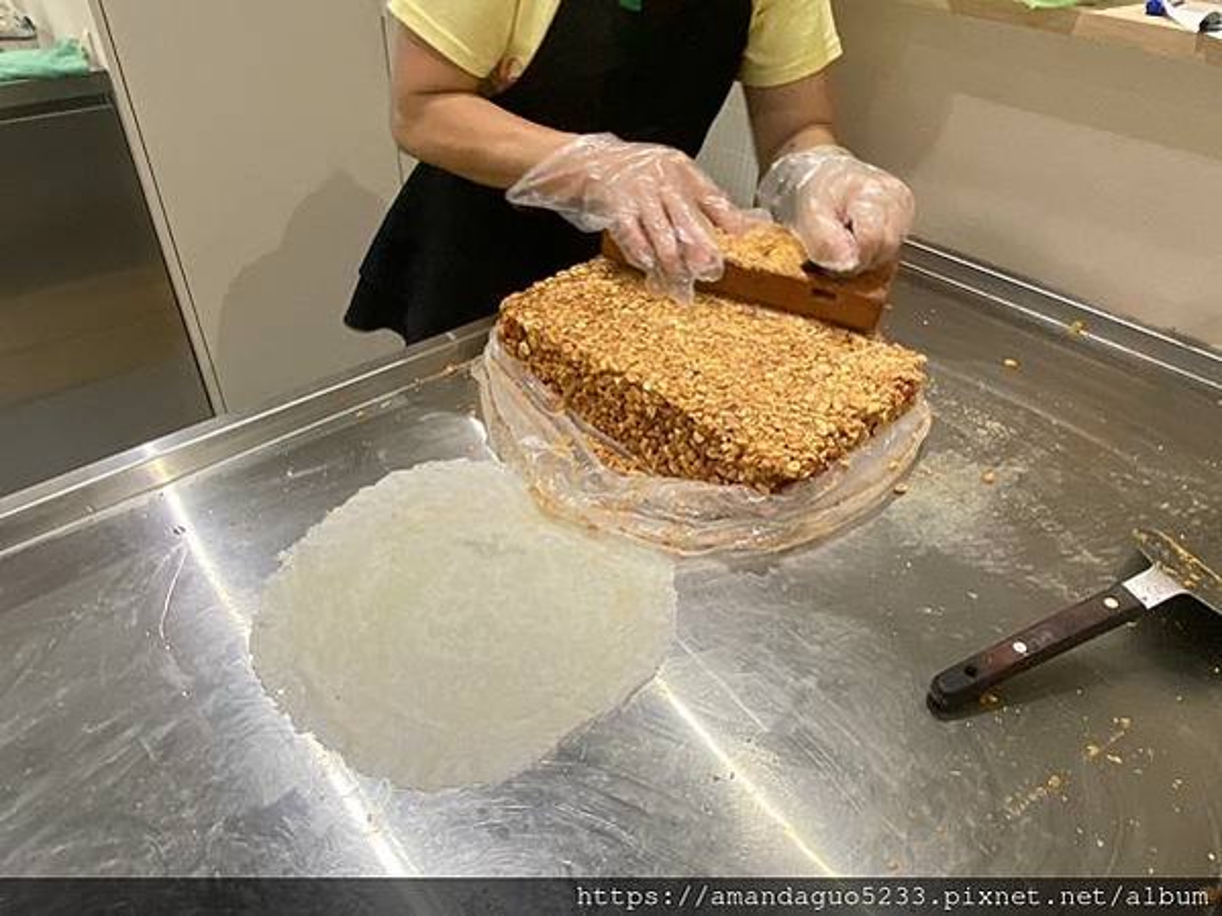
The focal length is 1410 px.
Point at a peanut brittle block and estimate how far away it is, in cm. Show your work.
Pixel: (706, 374)
Edge pixels: (498, 329), (898, 415)
Size in the image = sqrt((898 - 498)^2 + (415 - 329)^2) = 409 px
Real size ≈ 34.8 cm
Distance = focal length * real size / size in the image = 1410 * 34.8 / 409 = 120.0 cm
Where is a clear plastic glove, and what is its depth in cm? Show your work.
Pixel: (639, 207)
Edge pixels: (541, 162), (719, 247)
Size in the image = sqrt((719 - 541)^2 + (247 - 162)^2) = 197 px
Real size ≈ 17.8 cm
Distance = focal length * real size / size in the image = 1410 * 17.8 / 197 = 127.4 cm
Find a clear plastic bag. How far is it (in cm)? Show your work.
Pixel: (676, 500)
Edge pixels: (492, 443), (880, 504)
Size in the image = sqrt((880 - 492)^2 + (504 - 443)^2) = 393 px
Real size ≈ 32.9 cm
Distance = focal length * real size / size in the image = 1410 * 32.9 / 393 = 118.0 cm
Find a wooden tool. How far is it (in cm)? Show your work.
Pixel: (800, 292)
Edge pixels: (602, 253), (886, 304)
Size in the image = sqrt((886 - 602)^2 + (304 - 253)^2) = 289 px
Real size ≈ 26.0 cm
Distance = focal length * real size / size in the image = 1410 * 26.0 / 289 = 126.9 cm
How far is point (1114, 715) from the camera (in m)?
1.031
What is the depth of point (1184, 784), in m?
0.990
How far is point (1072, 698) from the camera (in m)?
1.040
